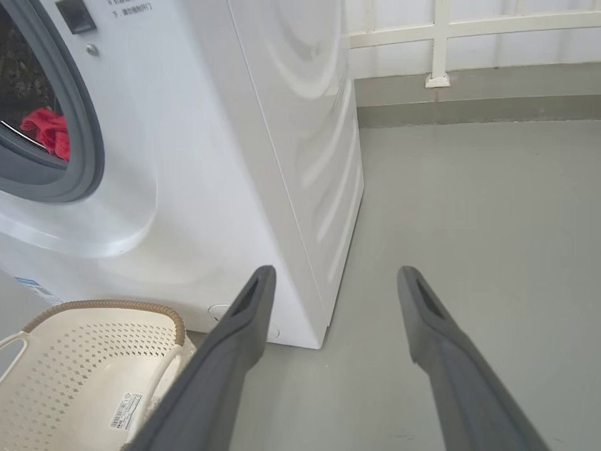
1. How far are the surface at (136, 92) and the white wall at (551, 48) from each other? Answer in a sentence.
A straight line from the surface at (136, 92) to the white wall at (551, 48) would be 42.2in long.
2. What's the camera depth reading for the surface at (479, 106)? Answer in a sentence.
The surface at (479, 106) has a depth from the camera of 29.5in.
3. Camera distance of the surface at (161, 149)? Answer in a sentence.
The z-distance from the camera to the surface at (161, 149) is 9.6in.
